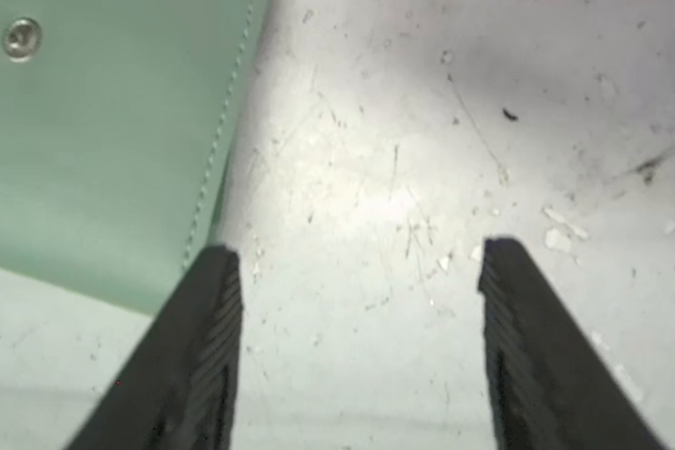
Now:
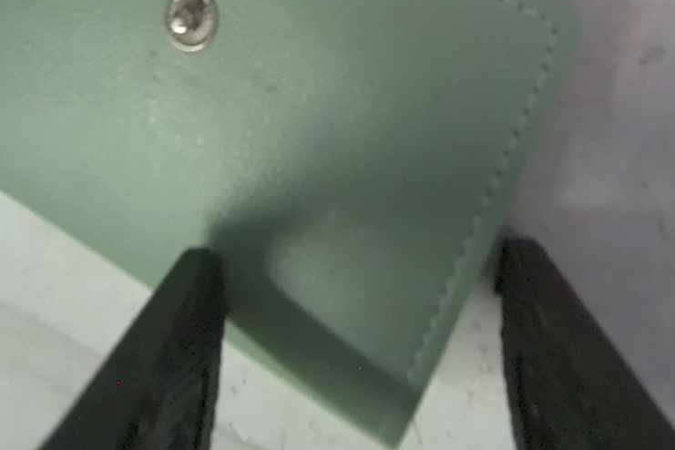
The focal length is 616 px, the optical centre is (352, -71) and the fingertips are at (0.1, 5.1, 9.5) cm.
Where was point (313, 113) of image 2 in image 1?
[109, 83]
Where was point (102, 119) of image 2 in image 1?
out of view
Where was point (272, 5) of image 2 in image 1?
[79, 18]
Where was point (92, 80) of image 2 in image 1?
out of view
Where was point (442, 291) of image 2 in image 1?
[204, 181]
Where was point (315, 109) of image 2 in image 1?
[110, 80]
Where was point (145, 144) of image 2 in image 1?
out of view
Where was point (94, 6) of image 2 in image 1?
out of view
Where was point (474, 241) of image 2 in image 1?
[220, 143]
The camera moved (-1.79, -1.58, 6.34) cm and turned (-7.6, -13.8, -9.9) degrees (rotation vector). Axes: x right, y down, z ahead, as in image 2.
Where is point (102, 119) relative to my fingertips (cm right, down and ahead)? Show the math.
Same point in image 1: out of view, so can't triangulate
Estimated depth ≈ 10.3 cm
Right of the camera ≈ -4.2 cm
Down from the camera ≈ 3.0 cm
From the fingertips = (right, down, depth) − fingertips = (-4.2, 3.0, 10.3) − (0.1, 5.1, 9.5) = (-4.3, -2.1, 0.8) cm
Between the fingers? no
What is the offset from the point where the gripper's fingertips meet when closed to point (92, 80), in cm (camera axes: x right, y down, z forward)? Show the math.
Same point in image 1: out of view, so can't triangulate
Estimated depth ≈ 10.3 cm
Right of the camera = (x − centre x) × depth ÷ focal length = (92 − 352) × 10.3 ÷ 616 = -4.3 cm
Down from the camera = (y − centre y) × depth ÷ focal length = (80 − (-71)) × 10.3 ÷ 616 = 2.5 cm
From the fingertips = (right, down, depth) − fingertips = (-4.3, 2.5, 10.3) − (0.1, 5.1, 9.5) = (-4.4, -2.6, 0.8) cm
Between the fingers? no
